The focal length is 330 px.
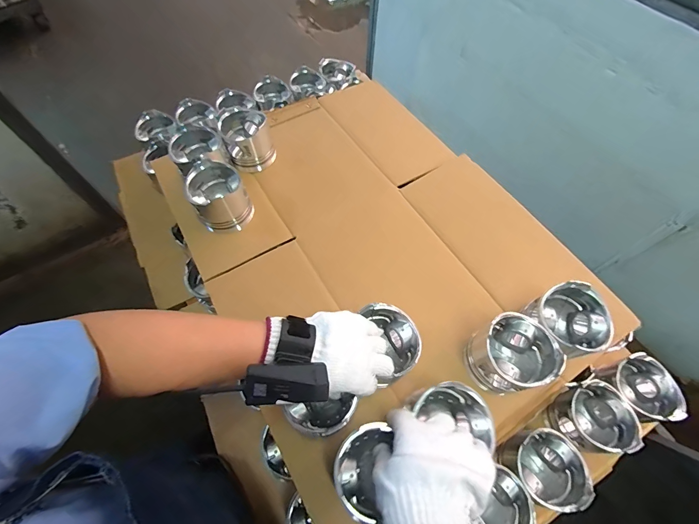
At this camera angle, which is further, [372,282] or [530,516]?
[372,282]

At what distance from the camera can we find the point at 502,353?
45.8 centimetres

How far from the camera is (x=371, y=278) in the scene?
2.070 feet

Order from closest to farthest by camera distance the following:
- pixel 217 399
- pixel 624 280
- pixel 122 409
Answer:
pixel 122 409 < pixel 217 399 < pixel 624 280

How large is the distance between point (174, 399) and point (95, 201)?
4.447 feet

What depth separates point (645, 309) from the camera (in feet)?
3.760

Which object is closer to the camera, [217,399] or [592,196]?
[217,399]

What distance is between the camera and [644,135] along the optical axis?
3.292ft

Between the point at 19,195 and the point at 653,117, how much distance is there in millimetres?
2176

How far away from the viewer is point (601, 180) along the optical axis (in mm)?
1167

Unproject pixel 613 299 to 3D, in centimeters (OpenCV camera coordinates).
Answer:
(40.7, 5.7, 51.2)

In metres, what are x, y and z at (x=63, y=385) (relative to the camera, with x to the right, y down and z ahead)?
(-0.203, 0.087, 0.235)

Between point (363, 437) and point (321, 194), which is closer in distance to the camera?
point (363, 437)

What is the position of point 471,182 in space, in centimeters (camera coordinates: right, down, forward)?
(22.8, -14.9, 62.0)

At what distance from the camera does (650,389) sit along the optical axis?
19.99 inches

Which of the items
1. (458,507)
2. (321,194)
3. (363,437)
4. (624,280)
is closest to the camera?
(458,507)

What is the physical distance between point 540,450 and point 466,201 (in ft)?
1.344

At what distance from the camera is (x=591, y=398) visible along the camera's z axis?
1.653ft

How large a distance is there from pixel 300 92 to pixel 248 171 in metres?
0.298

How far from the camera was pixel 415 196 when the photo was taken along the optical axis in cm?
62.3

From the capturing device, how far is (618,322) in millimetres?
495

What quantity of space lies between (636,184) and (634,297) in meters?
0.392

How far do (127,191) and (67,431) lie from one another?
2.178ft
